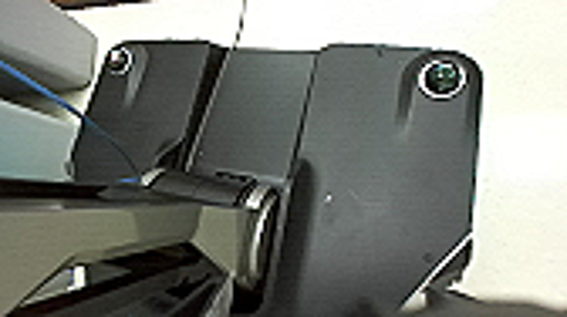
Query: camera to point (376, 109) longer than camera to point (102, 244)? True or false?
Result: True
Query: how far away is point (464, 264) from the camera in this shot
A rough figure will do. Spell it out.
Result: Thirty-eight centimetres
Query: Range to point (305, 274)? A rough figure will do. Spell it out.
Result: Forty centimetres
